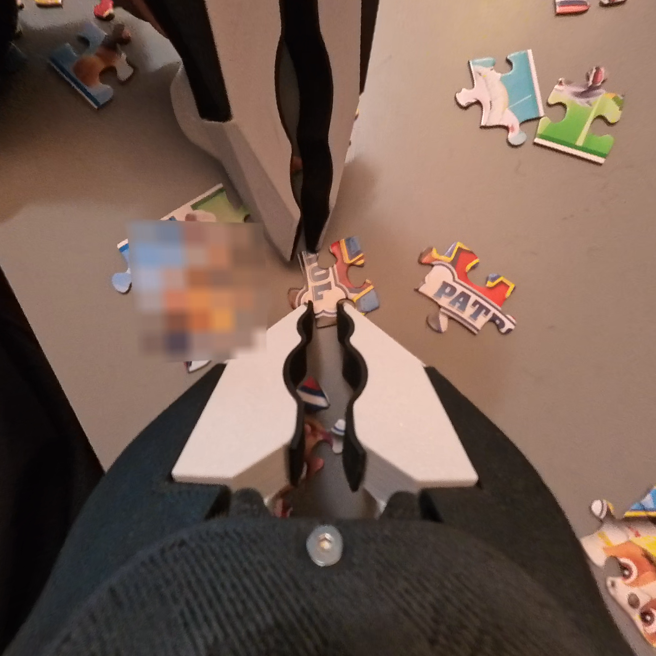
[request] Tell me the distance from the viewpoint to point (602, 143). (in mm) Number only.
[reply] 160
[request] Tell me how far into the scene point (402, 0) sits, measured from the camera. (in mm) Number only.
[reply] 172
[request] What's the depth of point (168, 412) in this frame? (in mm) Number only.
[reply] 78
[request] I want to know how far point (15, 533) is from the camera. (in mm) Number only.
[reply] 145
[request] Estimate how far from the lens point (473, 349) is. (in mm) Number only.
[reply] 153
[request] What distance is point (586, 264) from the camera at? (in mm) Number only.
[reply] 156
